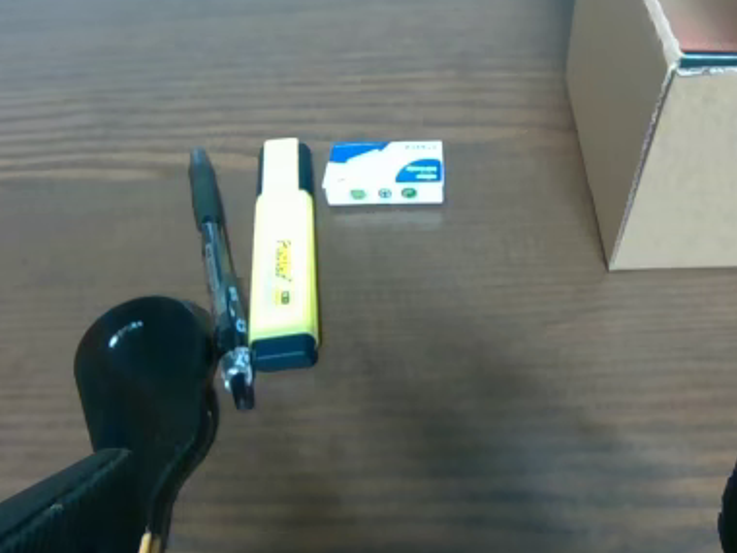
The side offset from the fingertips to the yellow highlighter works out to 5.7 cm left.
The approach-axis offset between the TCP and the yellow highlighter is 15.2 cm.
